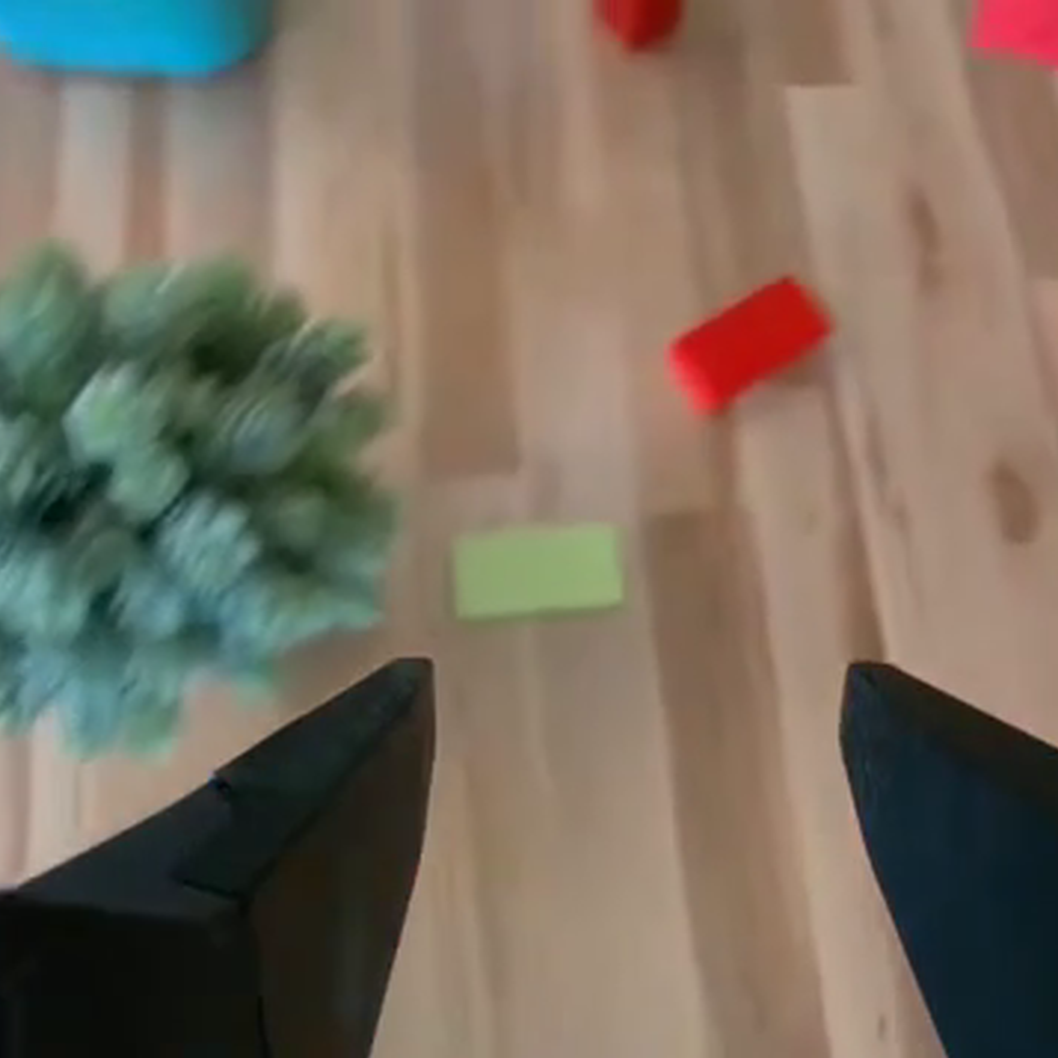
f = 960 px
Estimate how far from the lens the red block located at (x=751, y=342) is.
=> 0.381 m
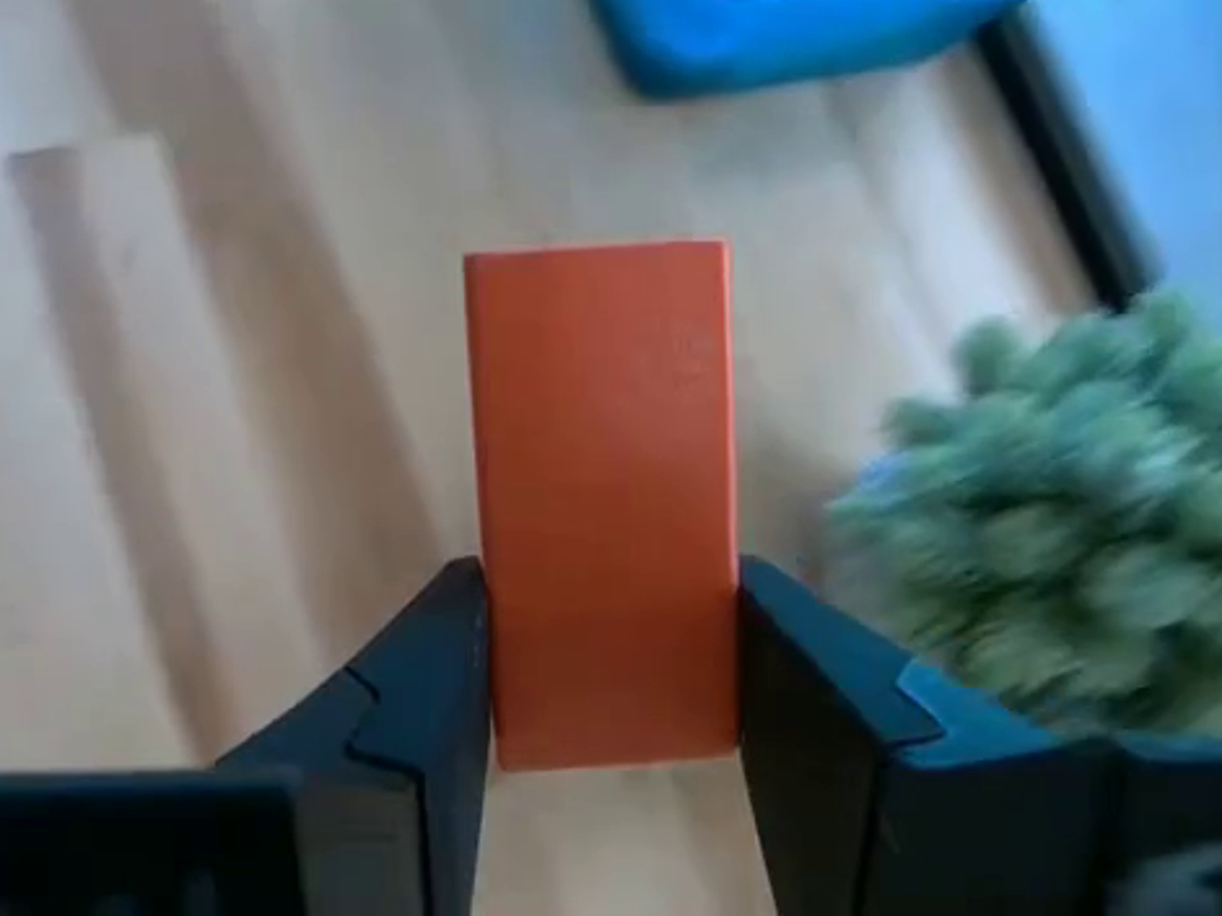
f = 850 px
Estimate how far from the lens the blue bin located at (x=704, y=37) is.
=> 0.287 m
